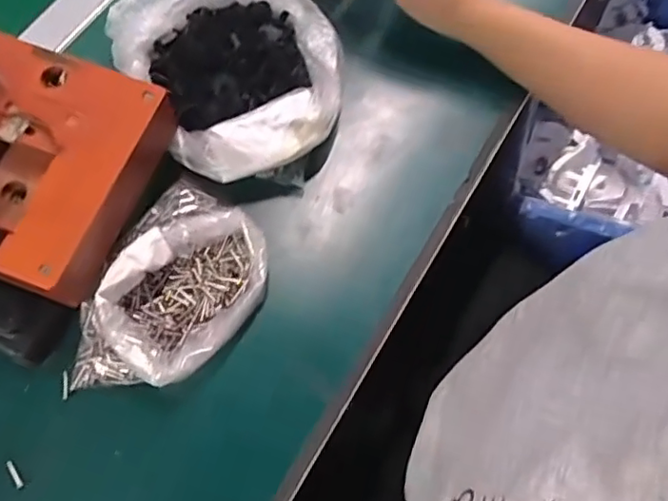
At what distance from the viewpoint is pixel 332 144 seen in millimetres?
450

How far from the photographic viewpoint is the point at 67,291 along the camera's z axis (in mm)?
374

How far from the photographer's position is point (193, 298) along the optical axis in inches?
15.83

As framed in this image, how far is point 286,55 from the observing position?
45.9 cm

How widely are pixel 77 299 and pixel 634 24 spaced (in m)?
0.818

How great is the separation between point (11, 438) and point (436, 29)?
417 mm

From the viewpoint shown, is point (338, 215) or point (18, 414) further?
point (338, 215)

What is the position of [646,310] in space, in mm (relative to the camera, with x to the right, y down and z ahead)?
(143, 27, 274)

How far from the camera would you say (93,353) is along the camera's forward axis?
0.378 meters

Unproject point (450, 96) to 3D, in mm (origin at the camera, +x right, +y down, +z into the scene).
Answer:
(94, -126, 475)

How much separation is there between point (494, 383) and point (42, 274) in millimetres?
272

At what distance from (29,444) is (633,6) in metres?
0.894

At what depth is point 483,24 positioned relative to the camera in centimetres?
43.7

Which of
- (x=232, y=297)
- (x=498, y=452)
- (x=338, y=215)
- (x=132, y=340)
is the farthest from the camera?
(x=338, y=215)

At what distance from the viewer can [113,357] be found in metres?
0.378

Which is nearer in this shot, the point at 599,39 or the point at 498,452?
the point at 498,452

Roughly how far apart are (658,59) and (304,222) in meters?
0.273

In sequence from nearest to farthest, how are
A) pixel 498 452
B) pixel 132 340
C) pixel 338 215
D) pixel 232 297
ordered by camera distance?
pixel 498 452 → pixel 132 340 → pixel 232 297 → pixel 338 215

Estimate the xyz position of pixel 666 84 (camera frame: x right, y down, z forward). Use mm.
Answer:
(227, -115, 405)

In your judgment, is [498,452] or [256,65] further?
[256,65]

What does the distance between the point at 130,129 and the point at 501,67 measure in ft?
0.937

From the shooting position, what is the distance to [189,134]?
416mm

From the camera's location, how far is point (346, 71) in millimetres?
477
